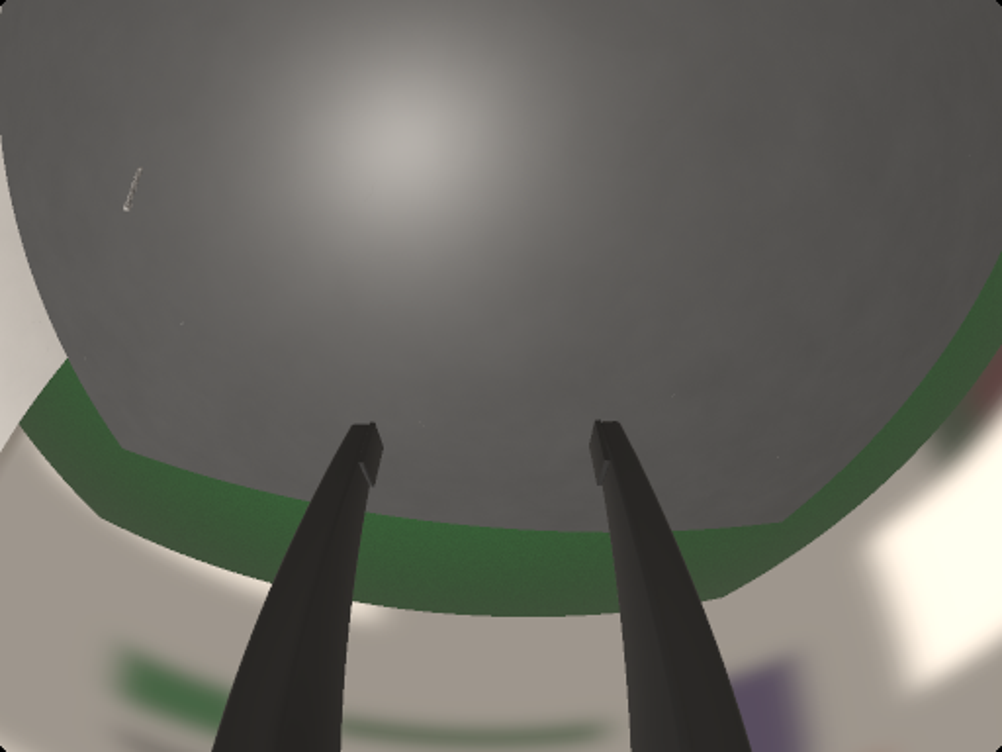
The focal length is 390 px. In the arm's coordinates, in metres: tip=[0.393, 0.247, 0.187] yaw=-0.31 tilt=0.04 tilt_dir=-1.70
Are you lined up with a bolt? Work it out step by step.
Bolt: at (134, 187)
Where the gripper would land: (487, 278)
Error right in the picture ≈ -0.209 m
Error up in the picture ≈ 0.091 m
Picture right, in the arm's axes = (cos(yaw), sin(yaw)) = (cos(-0.31), sin(-0.31)) = (0.952, -0.305)
Picture up, in the arm's axes = (-sin(yaw), cos(yaw)) = (0.305, 0.952)
Move = error right * picture right + error up * picture up = -0.209 * (0.952, -0.305) + 0.091 * (0.305, 0.952) = (-0.171, 0.150) m
Goal = tip + move = (0.393, 0.247) + (-0.171, 0.150) = (0.222, 0.397) m
Length of the move = sqrt((-0.171)^2 + 0.150^2) = 0.227 m
Lined up (within 0.02 m)? 0.227 >= 0.02, so no
